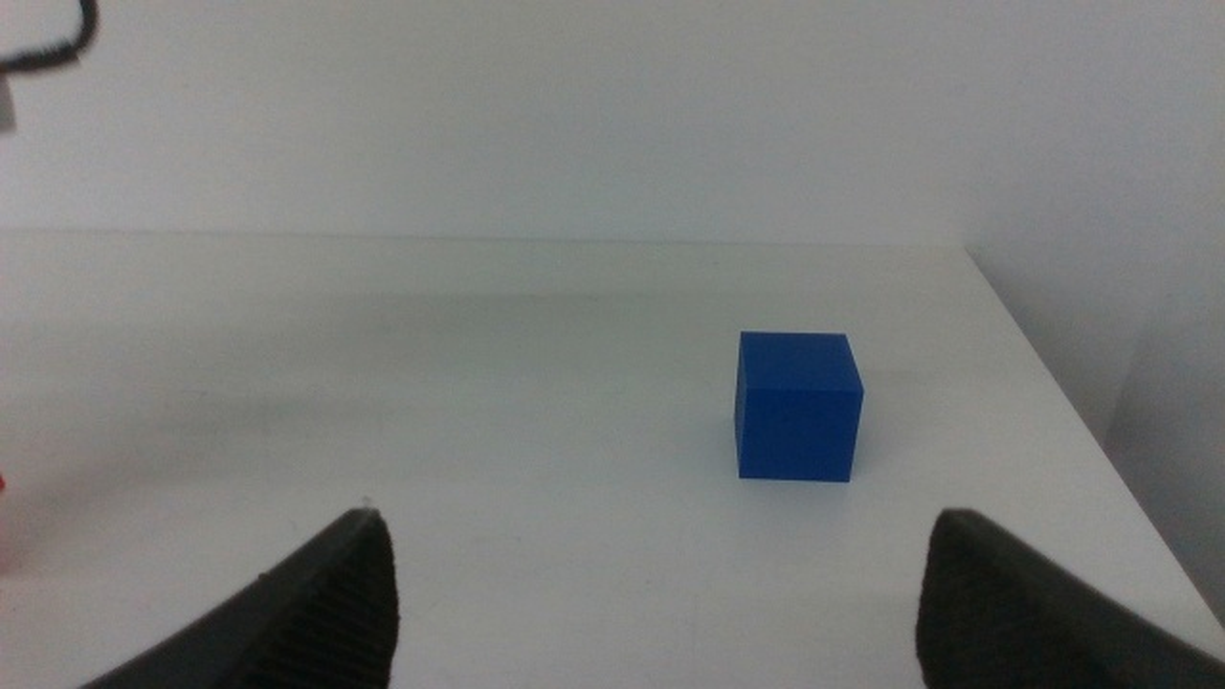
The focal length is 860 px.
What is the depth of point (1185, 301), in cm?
60.2
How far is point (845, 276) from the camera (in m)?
0.59
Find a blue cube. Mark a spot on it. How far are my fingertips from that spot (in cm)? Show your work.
Where the fingertips would meet: at (661, 573), depth ≈ 11.9 cm
Blue cube: at (797, 374), depth ≈ 37.1 cm
Ahead = object depth − fingertip depth = 37.1 − 11.9 = 25.2 cm
Right of the fingertips ≈ 7.2 cm
Down from the fingertips ≈ -1.8 cm
Straight-line distance = √(ahead² + right² + down²) = √(25.2² + 7.2² + (-1.8)²) = 26.3 cm
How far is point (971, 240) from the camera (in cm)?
63.0
